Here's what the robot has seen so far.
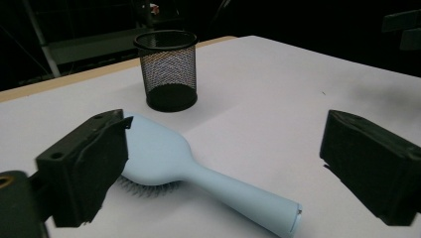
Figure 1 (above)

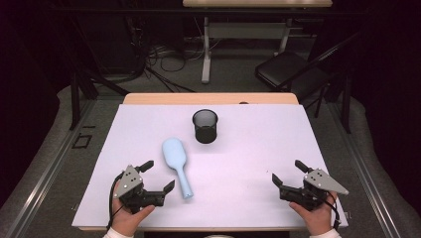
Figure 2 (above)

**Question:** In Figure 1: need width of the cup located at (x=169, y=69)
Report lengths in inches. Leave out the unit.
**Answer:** 2.9

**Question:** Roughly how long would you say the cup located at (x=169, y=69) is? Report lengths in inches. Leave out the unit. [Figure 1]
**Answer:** 4.9

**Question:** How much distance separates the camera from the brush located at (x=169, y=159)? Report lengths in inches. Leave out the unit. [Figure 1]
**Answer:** 8.0

